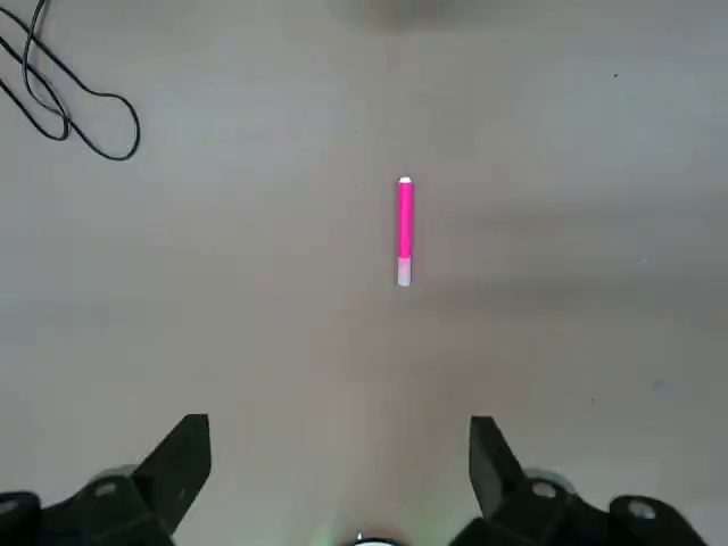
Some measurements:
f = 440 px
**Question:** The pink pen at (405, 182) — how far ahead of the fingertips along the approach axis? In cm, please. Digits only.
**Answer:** 39.1

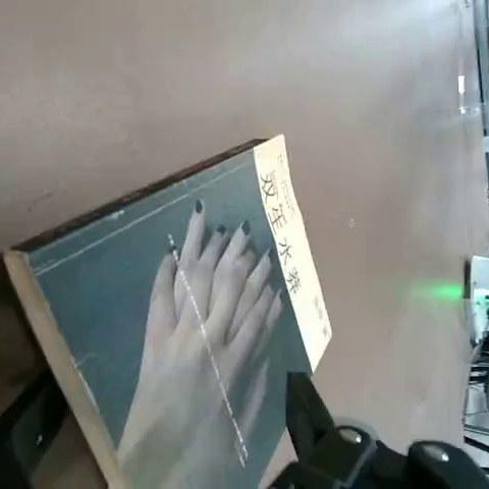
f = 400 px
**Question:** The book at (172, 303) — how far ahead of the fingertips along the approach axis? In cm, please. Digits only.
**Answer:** 1.6

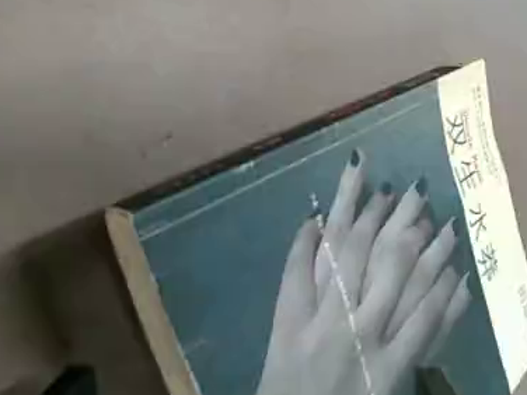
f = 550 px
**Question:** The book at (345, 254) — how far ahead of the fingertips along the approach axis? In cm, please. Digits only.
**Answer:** 4.0

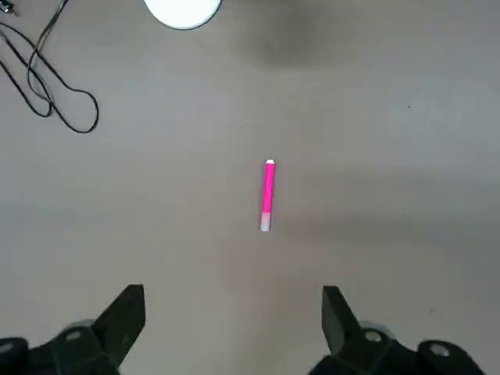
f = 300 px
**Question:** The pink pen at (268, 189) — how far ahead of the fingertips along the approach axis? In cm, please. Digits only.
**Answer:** 41.0

